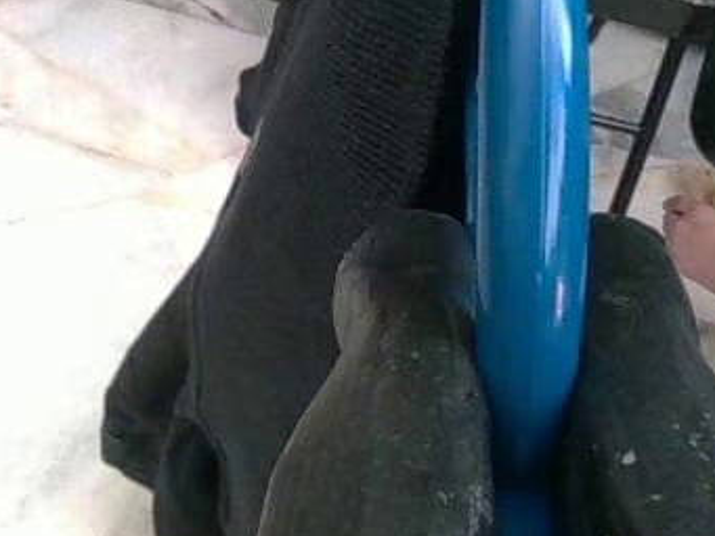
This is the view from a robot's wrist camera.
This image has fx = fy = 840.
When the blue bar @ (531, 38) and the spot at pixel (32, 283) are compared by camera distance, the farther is the spot at pixel (32, 283).
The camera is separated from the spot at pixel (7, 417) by 78.4 cm.
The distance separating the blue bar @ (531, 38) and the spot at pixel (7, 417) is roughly 80.1 cm.
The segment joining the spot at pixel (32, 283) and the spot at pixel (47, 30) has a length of 34.8 cm.
